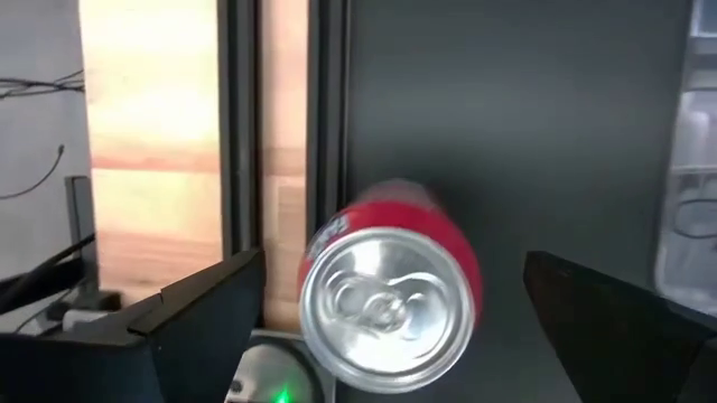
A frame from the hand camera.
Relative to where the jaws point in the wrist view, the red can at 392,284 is 0.3 in down.
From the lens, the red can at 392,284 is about 4.5 in away.
